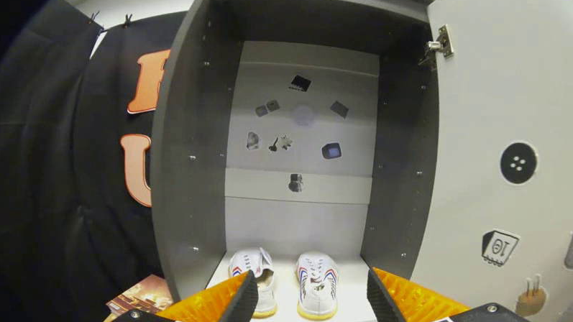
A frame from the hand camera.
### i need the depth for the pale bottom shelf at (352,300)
34.1 cm.

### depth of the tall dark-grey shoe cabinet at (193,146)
33.8 cm.

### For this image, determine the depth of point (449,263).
21.1 cm.

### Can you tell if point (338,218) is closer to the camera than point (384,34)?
No.

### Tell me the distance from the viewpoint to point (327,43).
50.9 cm.

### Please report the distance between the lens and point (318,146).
53.8 cm.

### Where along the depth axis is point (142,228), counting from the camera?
73.4 cm.

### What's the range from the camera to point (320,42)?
51.1 cm.

